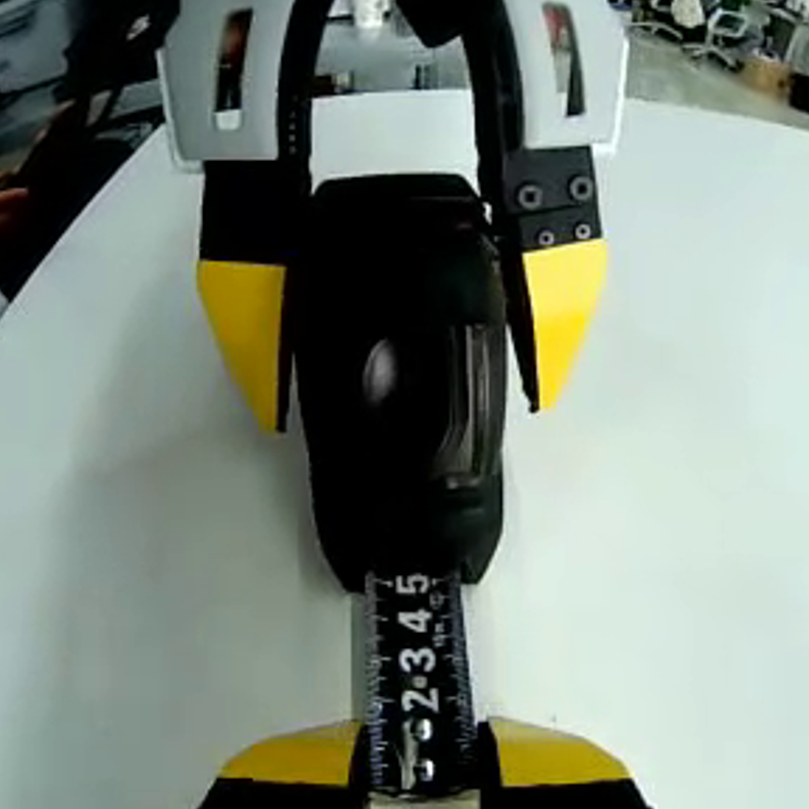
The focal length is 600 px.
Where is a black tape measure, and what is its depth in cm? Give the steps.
Pixel: (417, 661)
Edges: (365, 686), (469, 684)
Size in pixels = √((469 - 365)² + (686 - 684)²) = 104 px
Real size ≈ 2.2 cm
Distance = focal length · real size / size in pixels = 600 · 2.2 / 104 = 12.7 cm
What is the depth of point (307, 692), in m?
0.136
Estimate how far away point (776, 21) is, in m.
2.919
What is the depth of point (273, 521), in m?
0.170
